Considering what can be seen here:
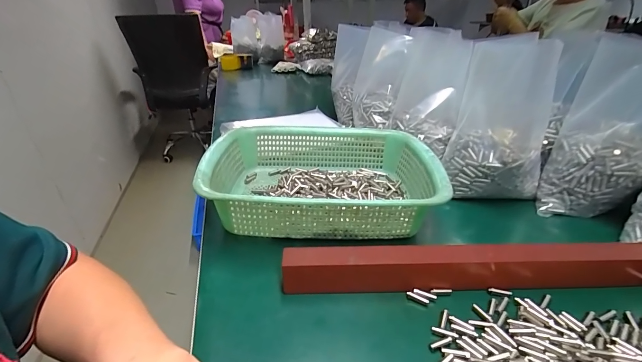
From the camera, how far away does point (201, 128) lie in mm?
2444

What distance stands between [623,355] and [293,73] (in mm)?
1339

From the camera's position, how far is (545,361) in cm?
25.0

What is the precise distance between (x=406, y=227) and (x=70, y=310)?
12.58 inches

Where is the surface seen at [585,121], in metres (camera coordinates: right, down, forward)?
(0.351, -0.078, 0.423)

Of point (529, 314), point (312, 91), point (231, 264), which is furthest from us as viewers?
point (312, 91)

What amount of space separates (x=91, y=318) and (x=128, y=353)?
54 millimetres

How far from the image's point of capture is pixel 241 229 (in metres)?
0.369

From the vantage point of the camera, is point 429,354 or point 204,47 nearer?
point 429,354

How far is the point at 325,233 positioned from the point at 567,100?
1.350ft

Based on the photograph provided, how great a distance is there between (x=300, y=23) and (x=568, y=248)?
6.166 ft

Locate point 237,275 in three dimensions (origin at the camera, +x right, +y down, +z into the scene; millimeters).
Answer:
(-89, 101, 341)

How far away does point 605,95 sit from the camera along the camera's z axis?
1.314 ft

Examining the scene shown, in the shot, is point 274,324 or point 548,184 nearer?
point 274,324

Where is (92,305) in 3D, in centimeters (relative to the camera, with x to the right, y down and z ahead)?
(-17.0, 9.2, 23.7)

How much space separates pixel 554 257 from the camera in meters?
0.309

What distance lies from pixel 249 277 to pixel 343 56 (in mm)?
586

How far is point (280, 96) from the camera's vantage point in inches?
60.16

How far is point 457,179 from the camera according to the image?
465 mm

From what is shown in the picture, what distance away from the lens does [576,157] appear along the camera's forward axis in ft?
1.371

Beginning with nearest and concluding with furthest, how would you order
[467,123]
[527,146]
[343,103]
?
[527,146], [467,123], [343,103]

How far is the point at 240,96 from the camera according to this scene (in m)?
1.447
